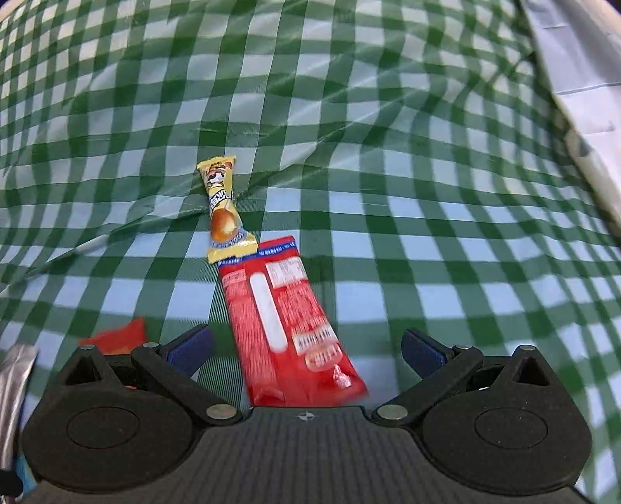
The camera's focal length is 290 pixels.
> Of point (293, 41) and point (203, 259), which is a longer way from the camera?
Point (293, 41)
> Of point (276, 173) and point (371, 314), which is a longer way from the camera?
Point (276, 173)
> Of point (553, 313) and point (551, 271), which is a longer way from the camera?
Point (551, 271)
